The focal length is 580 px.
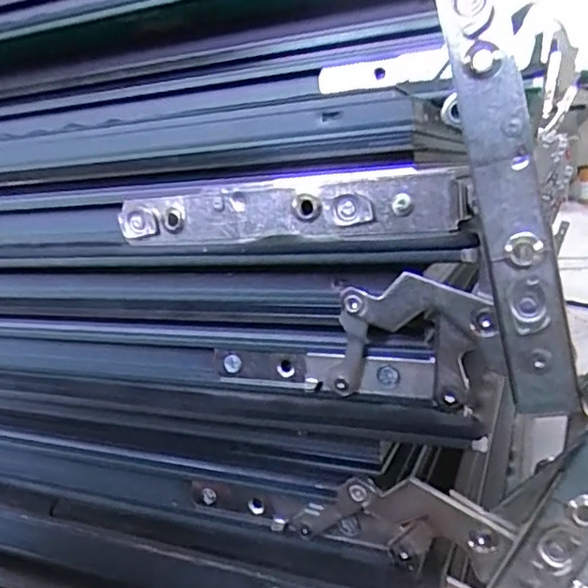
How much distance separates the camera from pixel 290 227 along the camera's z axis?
0.735 ft

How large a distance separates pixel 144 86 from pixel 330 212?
231 millimetres

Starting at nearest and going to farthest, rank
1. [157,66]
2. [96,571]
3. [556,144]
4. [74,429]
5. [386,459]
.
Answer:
[386,459]
[74,429]
[96,571]
[157,66]
[556,144]

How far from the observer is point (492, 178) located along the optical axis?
18.5 centimetres

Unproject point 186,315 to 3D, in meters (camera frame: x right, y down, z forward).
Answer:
(-0.049, 0.010, 0.267)

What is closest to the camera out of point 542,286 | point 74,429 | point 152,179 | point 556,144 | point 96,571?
point 542,286

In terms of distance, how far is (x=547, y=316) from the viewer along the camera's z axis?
0.609 feet

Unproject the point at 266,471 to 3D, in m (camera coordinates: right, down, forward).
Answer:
(-0.012, 0.080, 0.262)

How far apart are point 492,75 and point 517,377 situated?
3.87 inches

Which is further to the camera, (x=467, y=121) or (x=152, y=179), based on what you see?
(x=152, y=179)

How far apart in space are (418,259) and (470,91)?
5.7 cm

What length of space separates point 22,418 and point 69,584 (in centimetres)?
11.1

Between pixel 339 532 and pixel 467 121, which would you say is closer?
pixel 467 121

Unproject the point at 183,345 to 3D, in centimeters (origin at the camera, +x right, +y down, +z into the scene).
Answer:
(-5.2, 2.4, 26.9)

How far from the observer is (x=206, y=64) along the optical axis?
367mm

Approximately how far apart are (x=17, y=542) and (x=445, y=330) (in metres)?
0.321

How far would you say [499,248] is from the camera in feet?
0.620

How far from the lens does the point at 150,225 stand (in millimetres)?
248

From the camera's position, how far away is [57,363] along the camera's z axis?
30.6 centimetres

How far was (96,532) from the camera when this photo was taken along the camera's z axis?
0.342 m

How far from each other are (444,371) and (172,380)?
13.1 centimetres

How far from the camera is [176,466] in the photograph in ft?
0.921

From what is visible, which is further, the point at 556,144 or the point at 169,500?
the point at 556,144
